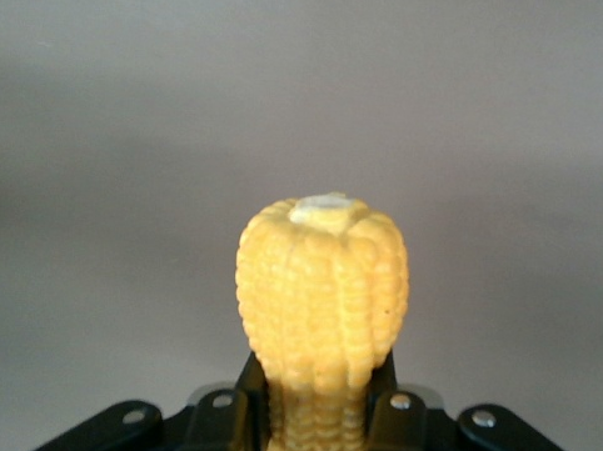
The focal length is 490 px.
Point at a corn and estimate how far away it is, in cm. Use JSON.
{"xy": [320, 259], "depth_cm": 12.1}
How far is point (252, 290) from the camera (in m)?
0.13
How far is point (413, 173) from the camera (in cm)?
32.1
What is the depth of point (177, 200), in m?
0.34
